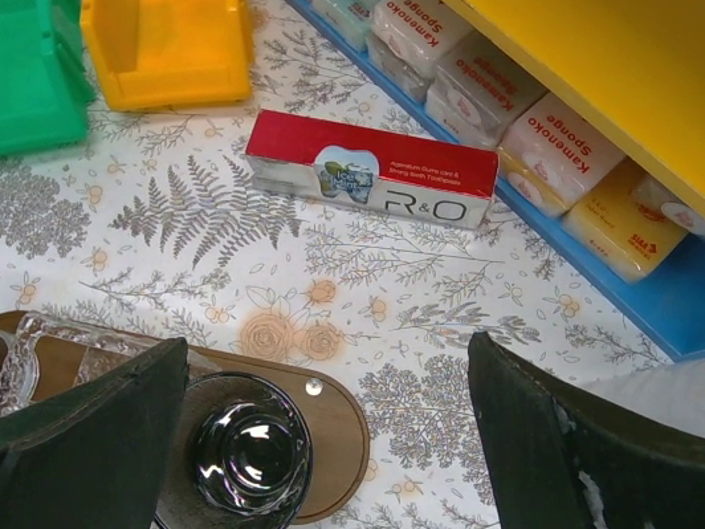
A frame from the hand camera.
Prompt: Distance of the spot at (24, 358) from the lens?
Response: 27.8 cm

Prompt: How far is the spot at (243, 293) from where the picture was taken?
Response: 40.2 cm

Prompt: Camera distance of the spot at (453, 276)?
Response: 40.7 cm

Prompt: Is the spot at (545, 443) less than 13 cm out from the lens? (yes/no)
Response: yes

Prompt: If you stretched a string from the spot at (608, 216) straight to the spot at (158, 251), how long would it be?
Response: 34.2 cm

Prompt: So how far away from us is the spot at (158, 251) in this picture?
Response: 41.3 cm

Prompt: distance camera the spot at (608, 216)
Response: 37.8 cm

